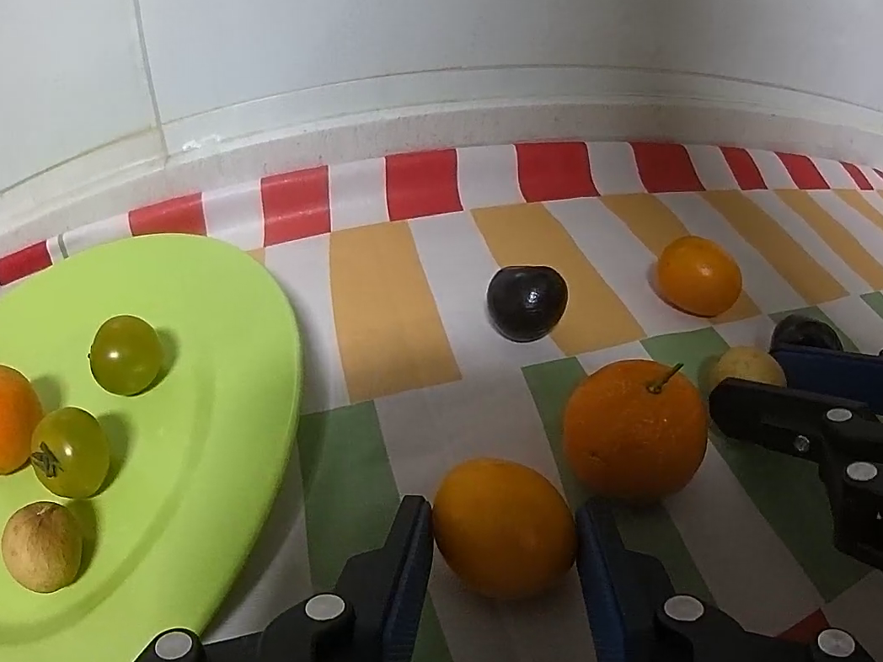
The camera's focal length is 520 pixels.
If you were aiming the camera, would you swing it right or left to put the big orange at x=634, y=428 dead centre?
Answer:
right
If the photo were flipped vertically, which side would the big orange at x=634, y=428 be on, left or right?
Answer:
right
